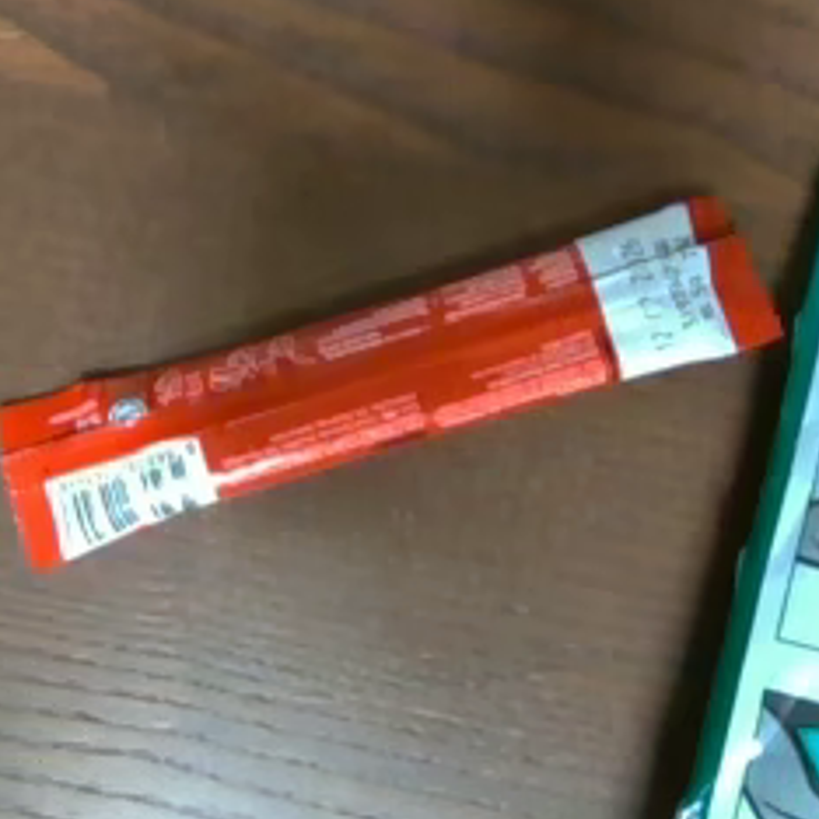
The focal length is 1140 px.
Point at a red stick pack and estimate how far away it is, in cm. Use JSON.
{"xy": [159, 442], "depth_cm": 22.9}
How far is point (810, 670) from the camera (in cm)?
20.3
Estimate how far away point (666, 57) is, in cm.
24.5
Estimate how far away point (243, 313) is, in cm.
23.8
